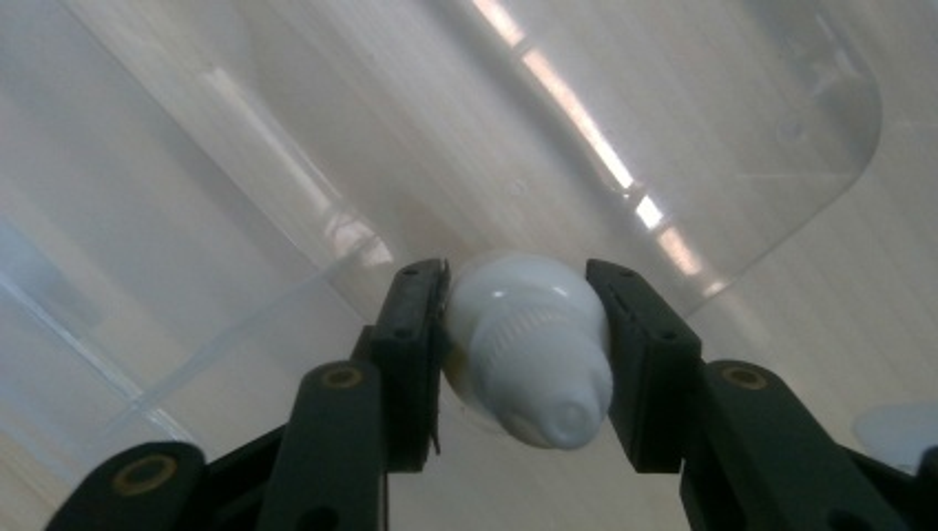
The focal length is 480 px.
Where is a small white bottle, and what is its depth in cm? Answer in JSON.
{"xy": [525, 368], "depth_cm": 7.2}
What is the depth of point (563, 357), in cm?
7.1
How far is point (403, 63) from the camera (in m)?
0.150
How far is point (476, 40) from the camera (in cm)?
14.9
